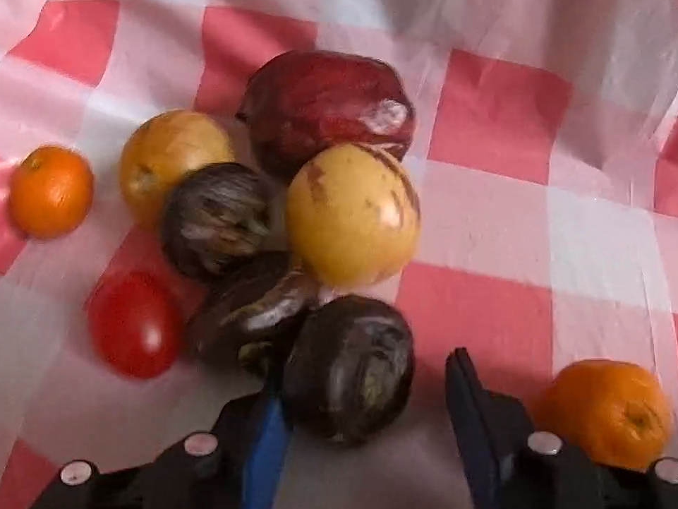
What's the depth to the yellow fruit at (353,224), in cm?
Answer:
12 cm
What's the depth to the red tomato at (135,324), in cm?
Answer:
11 cm
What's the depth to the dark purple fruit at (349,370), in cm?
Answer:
10 cm
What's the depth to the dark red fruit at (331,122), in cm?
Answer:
14 cm
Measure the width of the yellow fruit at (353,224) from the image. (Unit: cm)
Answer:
4 cm
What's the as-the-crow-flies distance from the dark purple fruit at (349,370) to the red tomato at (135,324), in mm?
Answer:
64 mm
